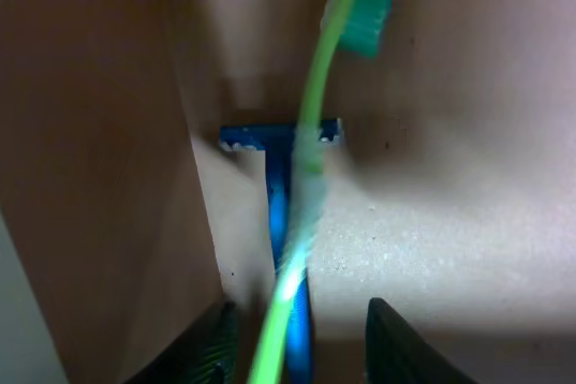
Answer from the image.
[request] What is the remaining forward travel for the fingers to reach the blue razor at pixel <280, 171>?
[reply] 37 millimeters.
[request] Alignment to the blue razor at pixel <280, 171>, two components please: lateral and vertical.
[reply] 3 millimeters left, 28 millimeters up.
